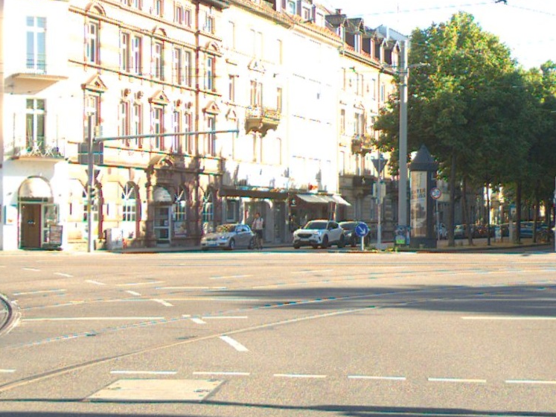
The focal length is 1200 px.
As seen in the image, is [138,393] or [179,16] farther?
[179,16]

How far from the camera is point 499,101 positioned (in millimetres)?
67916

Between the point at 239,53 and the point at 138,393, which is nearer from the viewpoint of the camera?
the point at 138,393

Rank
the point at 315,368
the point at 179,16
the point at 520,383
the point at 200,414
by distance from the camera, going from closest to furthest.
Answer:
1. the point at 200,414
2. the point at 520,383
3. the point at 315,368
4. the point at 179,16

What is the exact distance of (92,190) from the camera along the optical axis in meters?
58.9

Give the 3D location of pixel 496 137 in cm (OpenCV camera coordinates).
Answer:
(1239, -384, 6744)

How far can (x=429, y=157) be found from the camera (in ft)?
212

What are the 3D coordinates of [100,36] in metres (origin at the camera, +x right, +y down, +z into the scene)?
(-9.11, -8.43, 63.51)

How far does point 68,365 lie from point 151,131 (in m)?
58.0

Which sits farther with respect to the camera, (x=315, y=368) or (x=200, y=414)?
(x=315, y=368)

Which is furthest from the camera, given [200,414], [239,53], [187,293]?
[239,53]

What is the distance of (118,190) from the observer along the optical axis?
65.2 meters

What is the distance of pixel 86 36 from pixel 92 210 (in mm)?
9105

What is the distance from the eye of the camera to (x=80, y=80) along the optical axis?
61.6m

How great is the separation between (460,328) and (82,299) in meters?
7.31

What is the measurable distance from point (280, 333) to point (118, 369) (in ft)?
11.5

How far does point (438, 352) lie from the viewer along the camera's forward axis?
12.6 m

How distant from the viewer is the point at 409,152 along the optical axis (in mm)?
71208

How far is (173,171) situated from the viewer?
70722 mm

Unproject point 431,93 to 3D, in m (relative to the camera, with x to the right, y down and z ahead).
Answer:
(8.57, -6.14, 67.02)

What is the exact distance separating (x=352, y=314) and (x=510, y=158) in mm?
58880

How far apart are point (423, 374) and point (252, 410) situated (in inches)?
99.3

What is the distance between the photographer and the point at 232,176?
257ft
